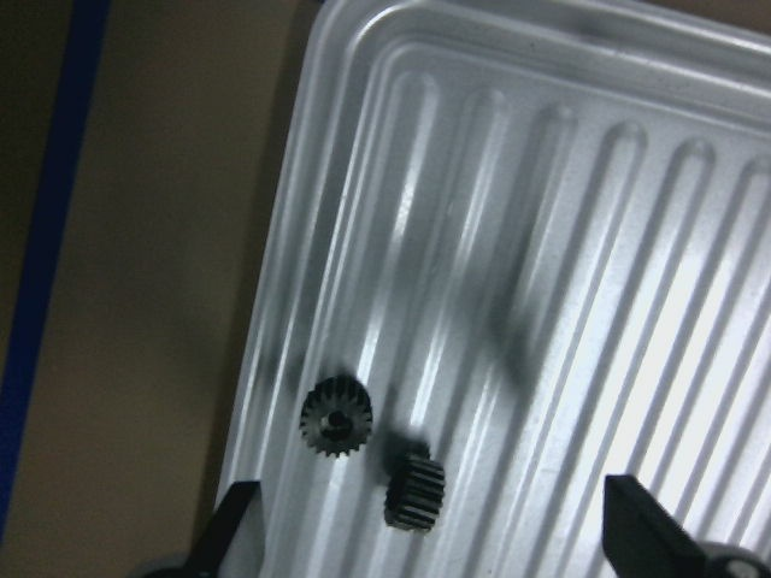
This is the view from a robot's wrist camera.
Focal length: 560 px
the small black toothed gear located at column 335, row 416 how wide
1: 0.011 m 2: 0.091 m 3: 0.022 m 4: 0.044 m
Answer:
3
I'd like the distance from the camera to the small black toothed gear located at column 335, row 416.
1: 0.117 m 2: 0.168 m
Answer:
2
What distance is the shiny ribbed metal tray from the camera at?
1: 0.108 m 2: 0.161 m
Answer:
2
